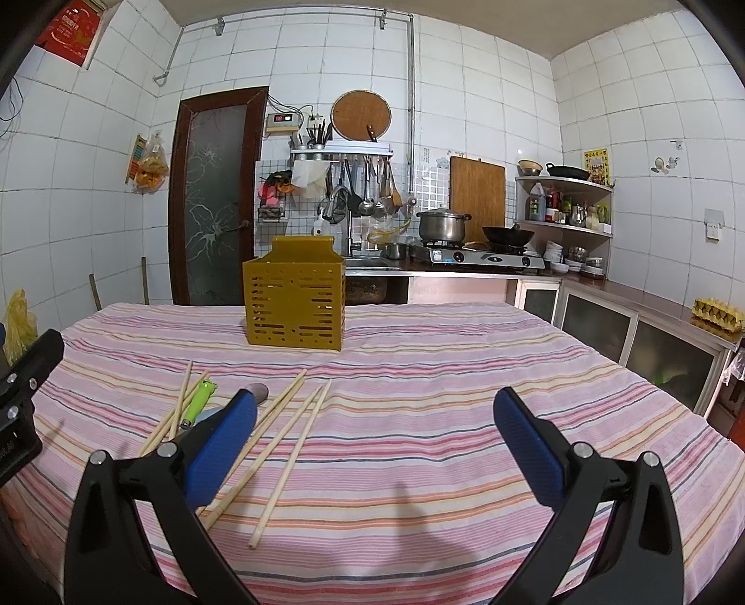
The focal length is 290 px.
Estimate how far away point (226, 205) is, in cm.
153.6
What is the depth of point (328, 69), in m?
1.37
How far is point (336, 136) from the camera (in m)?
1.50
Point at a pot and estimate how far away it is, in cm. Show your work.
Position in the image: (441, 223)
Edges: (419, 224), (465, 226)
Size in the image = √((465 - 419)² + (226 - 224)²) = 46 px
Actual size ≈ 23.5 cm
Distance = focal length · actual size / size in the image = 290 · 23.5 / 46 = 148.2 cm
